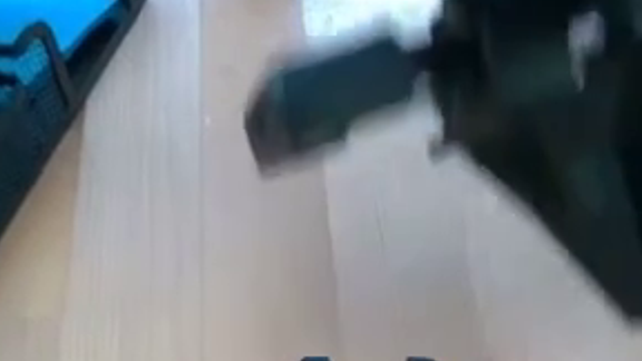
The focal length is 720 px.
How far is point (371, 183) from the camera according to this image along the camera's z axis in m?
0.283

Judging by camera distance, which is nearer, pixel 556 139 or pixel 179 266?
pixel 556 139

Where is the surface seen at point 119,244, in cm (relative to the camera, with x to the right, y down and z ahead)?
(-7.2, 2.3, 25.4)

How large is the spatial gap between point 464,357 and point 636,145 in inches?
3.32

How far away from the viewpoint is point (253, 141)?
0.190 meters

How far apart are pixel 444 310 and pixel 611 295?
5.9 cm

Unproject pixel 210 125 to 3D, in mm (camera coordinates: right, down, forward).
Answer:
(-45, -21, 296)

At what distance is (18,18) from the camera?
1.023 feet

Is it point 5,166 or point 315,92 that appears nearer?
point 315,92

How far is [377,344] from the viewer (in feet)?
0.780

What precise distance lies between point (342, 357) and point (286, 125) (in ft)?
0.323

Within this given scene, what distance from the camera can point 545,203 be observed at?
20.8 cm

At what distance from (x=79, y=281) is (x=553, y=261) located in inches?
6.69

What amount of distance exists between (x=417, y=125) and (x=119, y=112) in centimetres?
12.3

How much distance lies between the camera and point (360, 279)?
253mm

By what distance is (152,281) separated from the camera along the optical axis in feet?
0.807

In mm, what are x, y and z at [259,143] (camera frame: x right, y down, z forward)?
(-16, -9, 186)

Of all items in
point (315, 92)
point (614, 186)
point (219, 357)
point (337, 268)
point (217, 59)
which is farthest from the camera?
point (217, 59)

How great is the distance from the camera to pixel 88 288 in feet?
0.793

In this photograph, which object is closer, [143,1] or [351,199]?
[351,199]

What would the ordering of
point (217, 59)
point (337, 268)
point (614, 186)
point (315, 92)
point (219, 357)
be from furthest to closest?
point (217, 59) → point (337, 268) → point (219, 357) → point (614, 186) → point (315, 92)

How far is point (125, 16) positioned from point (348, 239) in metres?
0.147

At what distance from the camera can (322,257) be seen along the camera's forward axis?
0.848 ft
